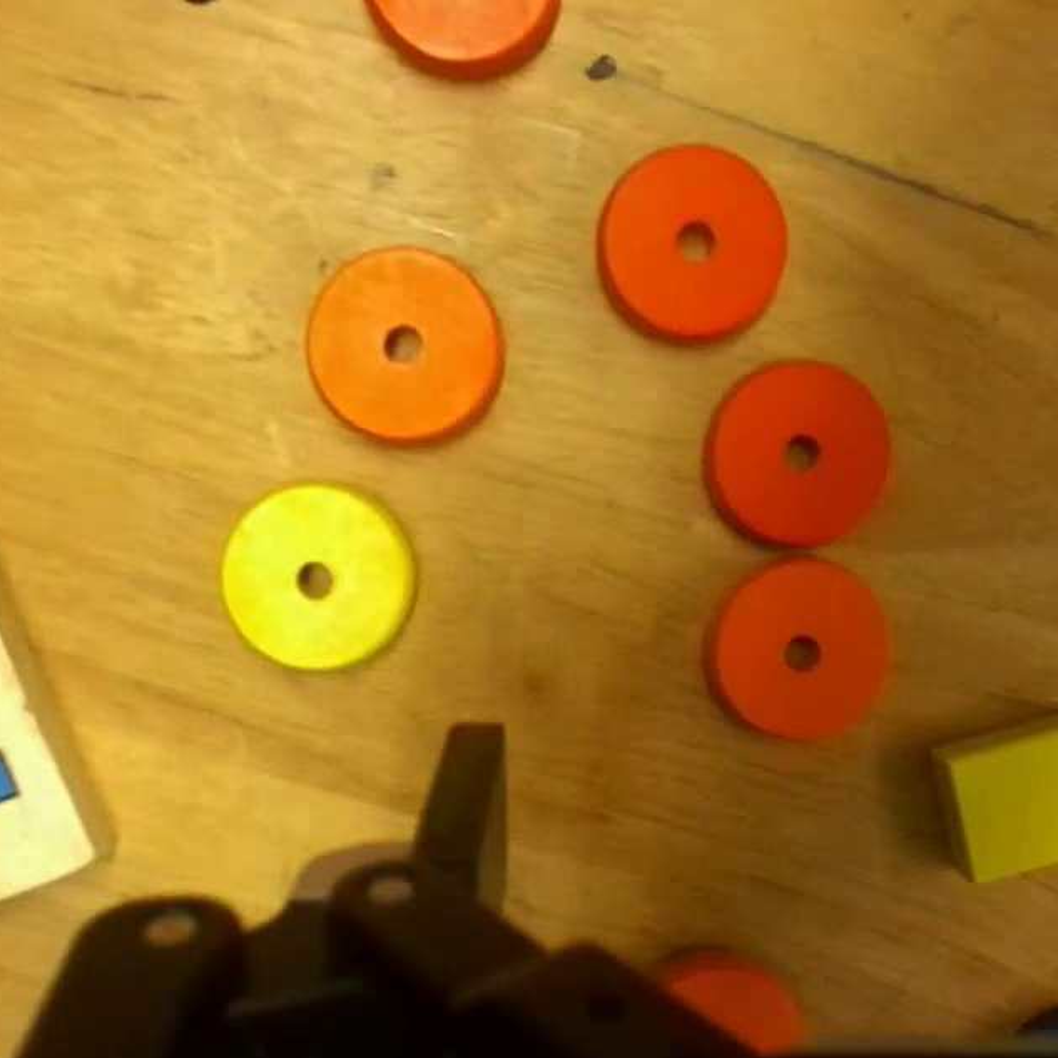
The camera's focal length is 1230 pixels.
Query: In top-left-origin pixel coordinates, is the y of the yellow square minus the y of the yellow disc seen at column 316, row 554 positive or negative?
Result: positive
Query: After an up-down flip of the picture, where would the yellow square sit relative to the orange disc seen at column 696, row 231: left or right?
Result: right
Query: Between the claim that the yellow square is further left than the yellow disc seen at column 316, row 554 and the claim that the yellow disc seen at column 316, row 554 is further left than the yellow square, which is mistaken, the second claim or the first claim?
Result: the first claim
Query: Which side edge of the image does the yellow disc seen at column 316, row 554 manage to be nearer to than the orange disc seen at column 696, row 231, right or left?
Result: left
